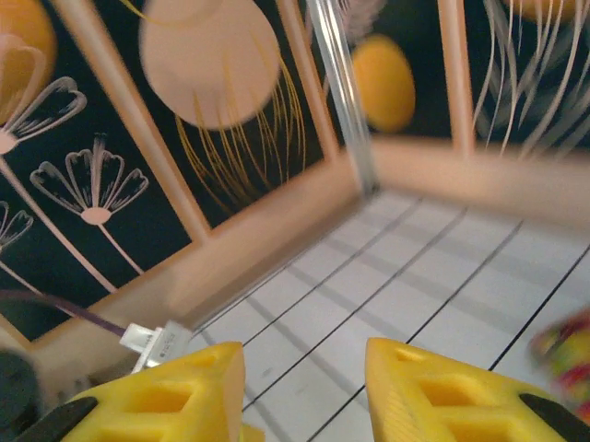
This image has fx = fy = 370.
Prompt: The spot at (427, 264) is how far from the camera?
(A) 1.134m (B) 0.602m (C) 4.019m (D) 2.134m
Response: (B)

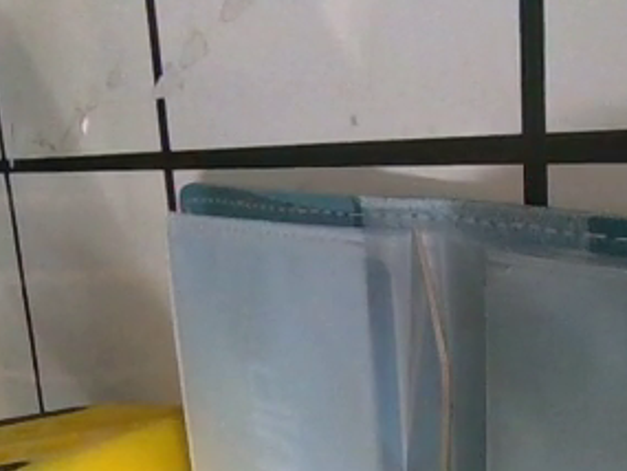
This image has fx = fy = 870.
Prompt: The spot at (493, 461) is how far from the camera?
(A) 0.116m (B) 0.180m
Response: (A)

